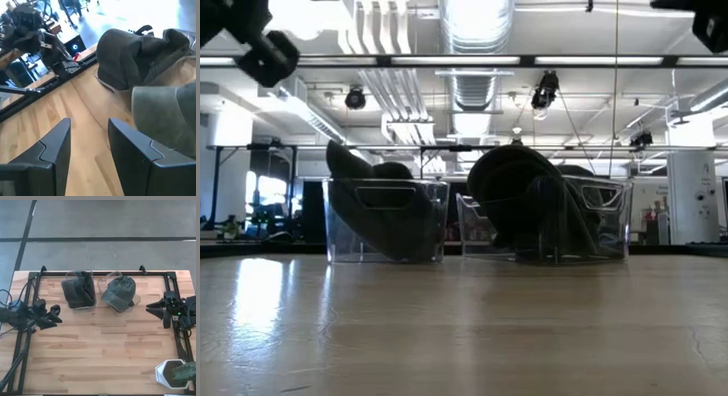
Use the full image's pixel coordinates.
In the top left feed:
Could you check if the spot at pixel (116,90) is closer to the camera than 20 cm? nope
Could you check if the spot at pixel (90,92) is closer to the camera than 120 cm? yep
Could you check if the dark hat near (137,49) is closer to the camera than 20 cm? nope
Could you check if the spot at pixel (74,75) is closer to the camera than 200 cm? yep
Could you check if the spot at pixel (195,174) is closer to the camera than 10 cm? yep
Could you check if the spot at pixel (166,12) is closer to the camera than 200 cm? nope
